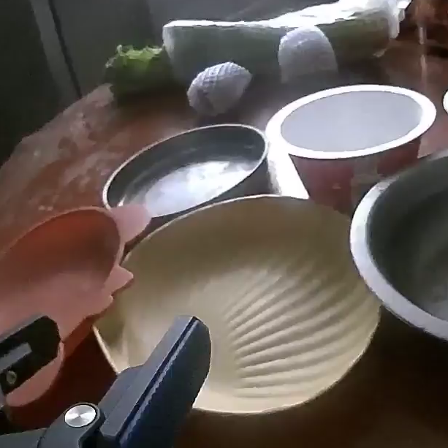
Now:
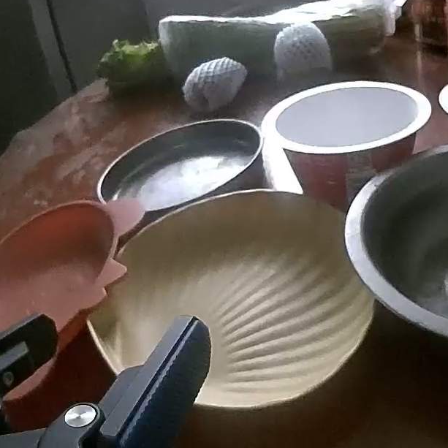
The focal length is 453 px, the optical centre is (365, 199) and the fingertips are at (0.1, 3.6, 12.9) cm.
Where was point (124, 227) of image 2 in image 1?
[130, 233]
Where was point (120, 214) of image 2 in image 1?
[126, 220]
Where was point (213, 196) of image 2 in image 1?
[219, 202]
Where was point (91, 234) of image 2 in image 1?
[97, 240]
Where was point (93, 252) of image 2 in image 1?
[99, 258]
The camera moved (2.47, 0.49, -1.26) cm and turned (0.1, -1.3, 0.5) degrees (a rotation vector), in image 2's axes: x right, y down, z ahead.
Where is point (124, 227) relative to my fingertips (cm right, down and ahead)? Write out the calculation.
Same point in image 1: (130, 233)
Lens distortion: too large to triangulate
Estimated depth: about 24.2 cm
Right of the camera: about -14.3 cm
Down from the camera: about 1.7 cm
Offset = (right, down, depth) - fingertips = (-14.3, 1.7, 24.2) - (0.1, 3.6, 12.9) = (-14.4, -1.9, 11.3) cm
Between the fingers? no
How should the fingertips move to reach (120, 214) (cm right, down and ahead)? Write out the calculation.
Same point in image 1: (126, 220)
Lens distortion: too large to triangulate
Estimated depth: about 25.5 cm
Right of the camera: about -15.4 cm
Down from the camera: about 1.0 cm
Offset = (right, down, depth) - fingertips = (-15.4, 1.0, 25.5) - (0.1, 3.6, 12.9) = (-15.5, -2.6, 12.6) cm
Between the fingers? no
